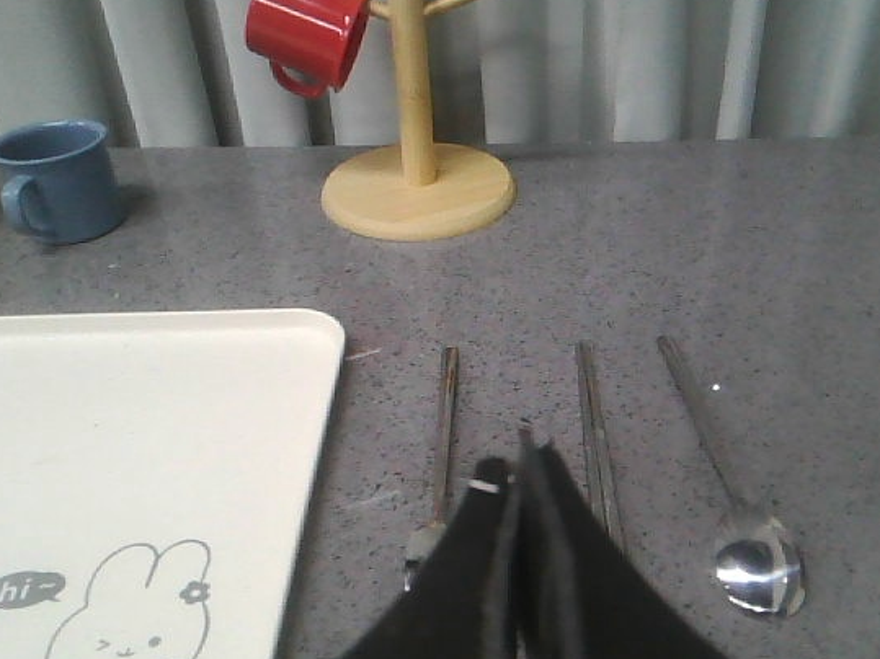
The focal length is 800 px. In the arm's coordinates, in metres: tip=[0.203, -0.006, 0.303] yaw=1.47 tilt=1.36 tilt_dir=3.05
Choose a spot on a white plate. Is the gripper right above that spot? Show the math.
White plate: at (155, 437)
Spot straight below the gripper: below the picture
Gap right in the picture ~ -0.194 m
Gap up in the picture ~ 0.222 m
Picture right, in the arm's axes = (cos(yaw), sin(yaw)) = (cos(1.47), sin(1.47)) = (0.101, 0.995)
Picture up, in the arm's axes = (-sin(yaw), cos(yaw)) = (-0.995, 0.101)
Move = gap right * picture right + gap up * picture up = -0.194 * (0.101, 0.995) + 0.222 * (-0.995, 0.101) = (-0.240, -0.171) m
New position = tip + move = (0.203, -0.006) + (-0.240, -0.171) = (-0.037, -0.177) m
Length of the move = sqrt((-0.240)**2 + (-0.171)**2) = 0.295 m
Lined up (within 0.02 m)? 0.295 >= 0.02, so no
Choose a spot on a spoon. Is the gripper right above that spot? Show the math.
Spoon: at (758, 555)
Spot straight below the gripper: below the picture
Gap right in the picture ~ 0.088 m
Gap up in the picture ~ 0.150 m
Picture right, in the arm's axes = (cos(yaw), sin(yaw)) = (cos(1.47), sin(1.47)) = (0.101, 0.995)
Picture up, in the arm's axes = (-sin(yaw), cos(yaw)) = (-0.995, 0.101)
Move = gap right * picture right + gap up * picture up = 0.088 * (0.101, 0.995) + 0.150 * (-0.995, 0.101) = (-0.140, 0.103) m
New position = tip + move = (0.203, -0.006) + (-0.140, 0.103) = (0.063, 0.097) m
Length of the move = sqrt((-0.140)**2 + 0.103**2) = 0.174 m
Lined up (within 0.02 m)? 0.174 >= 0.02, so no
